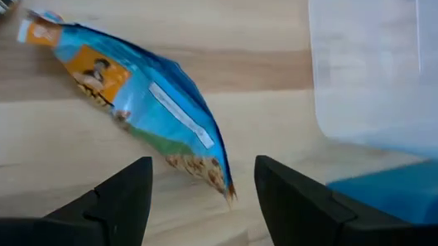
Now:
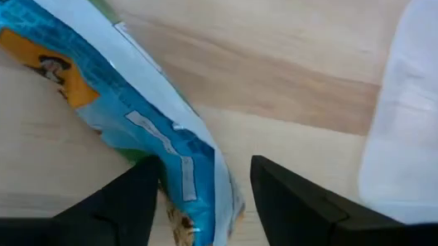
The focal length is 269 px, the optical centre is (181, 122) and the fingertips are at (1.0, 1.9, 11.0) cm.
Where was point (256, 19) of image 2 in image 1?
[203, 25]
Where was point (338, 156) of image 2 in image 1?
[296, 108]
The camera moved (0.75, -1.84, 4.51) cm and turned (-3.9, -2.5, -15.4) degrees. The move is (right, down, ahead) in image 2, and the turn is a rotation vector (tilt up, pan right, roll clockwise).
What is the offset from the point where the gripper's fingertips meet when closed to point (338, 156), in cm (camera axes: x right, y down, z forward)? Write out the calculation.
In image 1: (296, 108)
Lens distortion: small
With the camera's turn undone = (296, 108) rotated by (3.9, 2.5, 15.4) degrees = (312, 123)
Shift in y = 123 - 156 = -33 px
Pixels from centre = 123 - 122 = 1 px
Depth = (focal length · move down - pixels from centre · move ahead) / shift = (269 · (-1.84) - 1 · 4.51) / (-33) = (-494.96 - 4.51) / (-33) = -499.47 / (-33) = 15.1 cm
Right of the camera = (x - centre x) · depth / focal length = (338 - 181) · 15.1 / 269 = 8.8 cm
Down from the camera = (y - centre y) · depth / focal length = (156 - 122) · 15.1 / 269 = 1.9 cm
From the fingertips = (right, down, depth) - fingertips = (8.8, 1.9, 15.1) - (1.0, 1.9, 11.0) = (7.8, 0.0, 4.1) cm
If I closed now, would that point be between the fingertips? no
